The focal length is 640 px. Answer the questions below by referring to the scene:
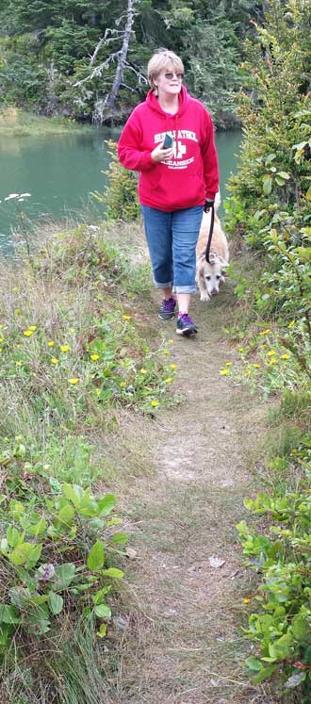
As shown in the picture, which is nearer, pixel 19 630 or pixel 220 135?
pixel 19 630

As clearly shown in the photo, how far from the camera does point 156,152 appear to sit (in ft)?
14.9

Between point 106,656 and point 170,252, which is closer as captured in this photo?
point 106,656

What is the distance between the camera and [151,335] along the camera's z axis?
517cm

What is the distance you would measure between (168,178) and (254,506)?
3282 millimetres

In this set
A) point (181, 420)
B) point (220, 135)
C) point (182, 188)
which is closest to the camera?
point (181, 420)

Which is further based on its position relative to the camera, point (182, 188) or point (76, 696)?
point (182, 188)

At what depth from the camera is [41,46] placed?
105 feet

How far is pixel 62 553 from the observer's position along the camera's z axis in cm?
224

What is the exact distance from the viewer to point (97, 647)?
84.5 inches

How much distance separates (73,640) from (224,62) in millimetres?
29061

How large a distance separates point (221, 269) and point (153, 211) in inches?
45.4

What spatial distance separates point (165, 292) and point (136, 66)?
82.0 feet

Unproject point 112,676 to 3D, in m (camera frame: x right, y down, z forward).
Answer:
(-0.14, 1.07, 2.12)

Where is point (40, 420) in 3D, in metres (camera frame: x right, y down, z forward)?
(-0.60, 0.36, 3.31)

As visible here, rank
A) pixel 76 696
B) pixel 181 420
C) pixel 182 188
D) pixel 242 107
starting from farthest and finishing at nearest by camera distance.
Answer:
pixel 242 107 → pixel 182 188 → pixel 181 420 → pixel 76 696

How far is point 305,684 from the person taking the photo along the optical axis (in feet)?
6.00

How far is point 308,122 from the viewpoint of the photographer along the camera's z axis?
199 inches

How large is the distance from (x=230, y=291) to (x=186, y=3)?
88.0 ft

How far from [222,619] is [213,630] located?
0.19 ft

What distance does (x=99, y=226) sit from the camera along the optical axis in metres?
7.25

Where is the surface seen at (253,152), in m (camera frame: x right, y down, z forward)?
(0.81, -1.66, 5.32)

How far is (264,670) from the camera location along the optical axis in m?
1.68
